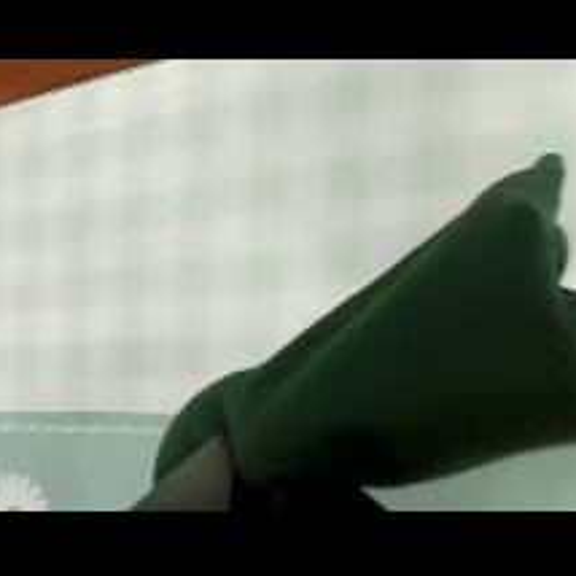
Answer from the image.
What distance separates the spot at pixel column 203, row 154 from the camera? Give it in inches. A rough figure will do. 25
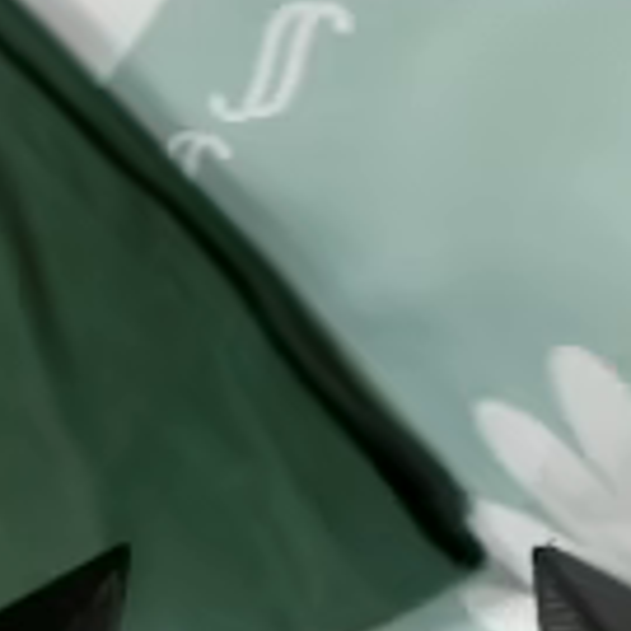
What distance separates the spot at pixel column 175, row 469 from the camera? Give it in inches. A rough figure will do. 10
